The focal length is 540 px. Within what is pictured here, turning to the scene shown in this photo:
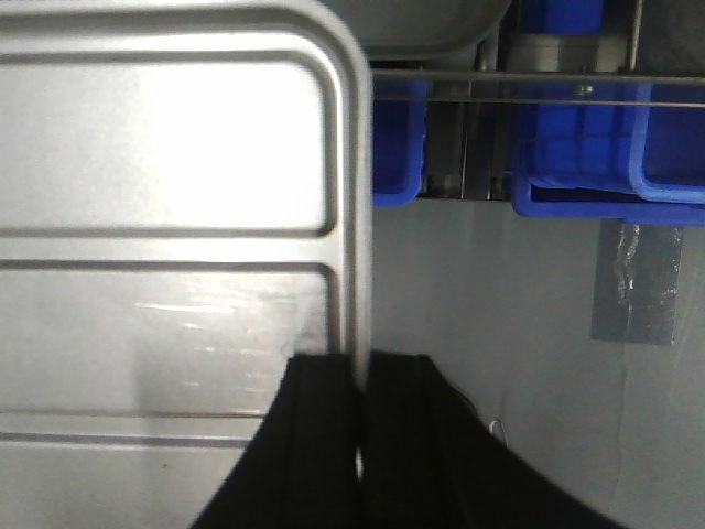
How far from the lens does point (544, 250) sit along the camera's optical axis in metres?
1.053

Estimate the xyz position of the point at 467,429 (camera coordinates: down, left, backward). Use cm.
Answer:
(2.8, -1.8, -8.5)

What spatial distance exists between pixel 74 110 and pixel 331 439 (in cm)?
9.5

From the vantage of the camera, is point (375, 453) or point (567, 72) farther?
point (567, 72)

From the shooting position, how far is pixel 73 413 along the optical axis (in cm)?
14.1

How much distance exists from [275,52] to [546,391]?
3.621ft

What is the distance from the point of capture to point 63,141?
126 mm

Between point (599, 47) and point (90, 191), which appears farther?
point (599, 47)

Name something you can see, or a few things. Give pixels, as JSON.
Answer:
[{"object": "rack", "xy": [529, 88]}]

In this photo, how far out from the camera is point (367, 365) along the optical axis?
112mm

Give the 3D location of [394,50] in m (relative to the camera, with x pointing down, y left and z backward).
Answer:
(-0.080, -0.017, -0.223)

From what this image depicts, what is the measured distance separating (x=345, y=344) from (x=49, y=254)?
0.244 ft

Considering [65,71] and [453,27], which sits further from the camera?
[453,27]

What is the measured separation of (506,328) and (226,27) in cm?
102.3

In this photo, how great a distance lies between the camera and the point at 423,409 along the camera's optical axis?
3.68 inches

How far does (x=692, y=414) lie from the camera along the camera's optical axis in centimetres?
91.6

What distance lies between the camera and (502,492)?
7.0 centimetres

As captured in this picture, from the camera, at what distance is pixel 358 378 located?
112 mm
